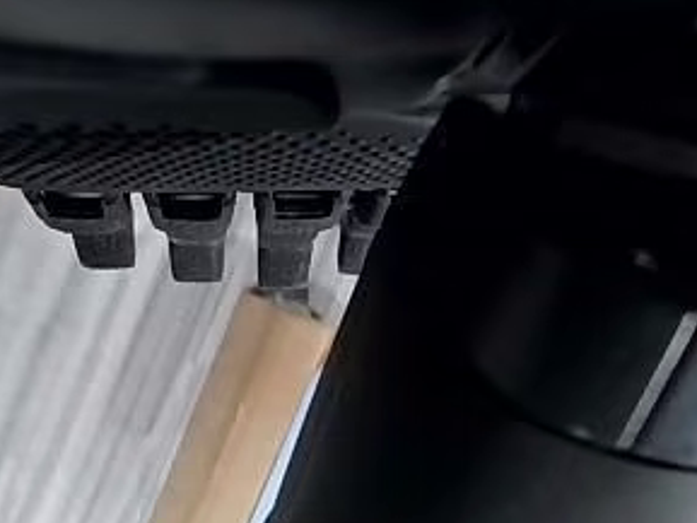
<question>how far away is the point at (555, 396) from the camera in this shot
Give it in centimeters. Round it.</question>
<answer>6 cm</answer>
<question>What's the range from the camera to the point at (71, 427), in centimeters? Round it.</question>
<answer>107 cm</answer>
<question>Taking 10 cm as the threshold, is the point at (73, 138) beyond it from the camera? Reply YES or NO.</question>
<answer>NO</answer>
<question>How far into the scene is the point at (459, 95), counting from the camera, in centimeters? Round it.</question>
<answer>7 cm</answer>
